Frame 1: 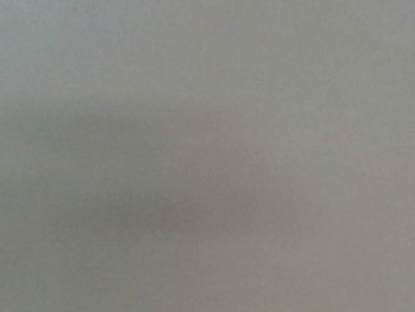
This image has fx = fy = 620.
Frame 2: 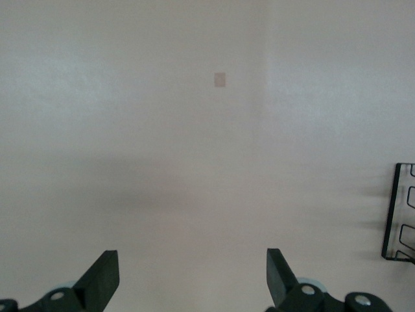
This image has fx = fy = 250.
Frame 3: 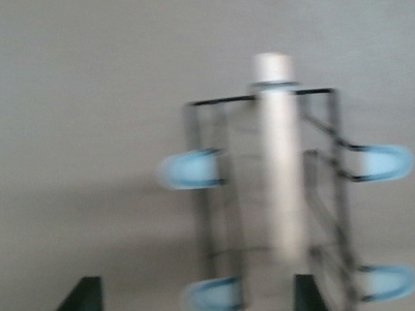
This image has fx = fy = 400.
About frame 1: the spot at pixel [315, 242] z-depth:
22.9 in.
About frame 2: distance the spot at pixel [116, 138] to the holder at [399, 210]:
26.0 in.
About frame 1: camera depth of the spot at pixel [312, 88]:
21.7 in.
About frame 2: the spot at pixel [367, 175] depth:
22.0 in.
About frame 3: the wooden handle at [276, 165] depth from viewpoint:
9.4 in.
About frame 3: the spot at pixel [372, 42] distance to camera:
13.6 in.
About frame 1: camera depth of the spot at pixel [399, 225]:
22.1 in.
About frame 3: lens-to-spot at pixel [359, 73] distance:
13.7 in.
